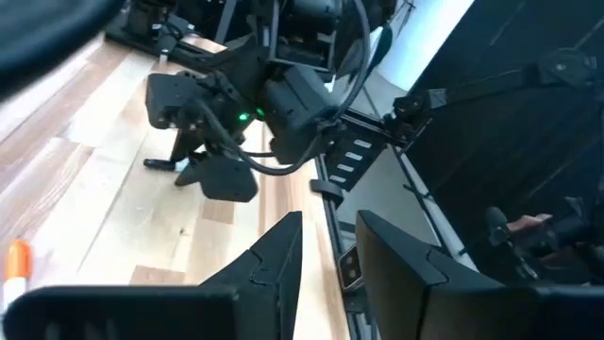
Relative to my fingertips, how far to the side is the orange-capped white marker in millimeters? left by 239
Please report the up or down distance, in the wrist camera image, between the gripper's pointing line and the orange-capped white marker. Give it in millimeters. down by 96
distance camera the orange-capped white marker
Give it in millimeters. 241
